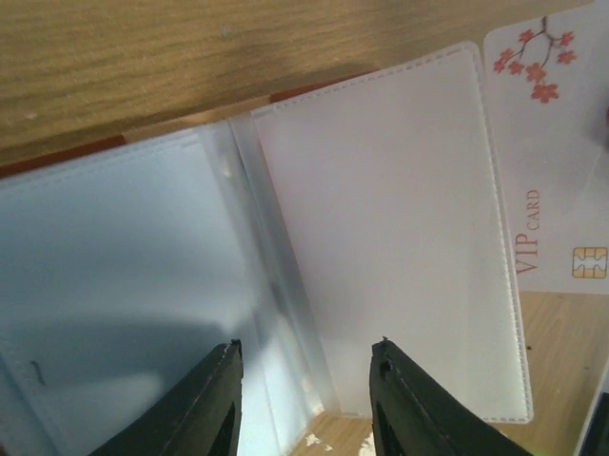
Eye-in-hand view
Question: Relative to where the hand is now, is the pale pink-white VIP card left or right?
[A] left [B] right
Answer: [B]

Question: From the gripper's perspective, how far above or below its aim is the pale pink-white VIP card?
[A] 7.0 cm down [B] 7.0 cm up
Answer: [B]

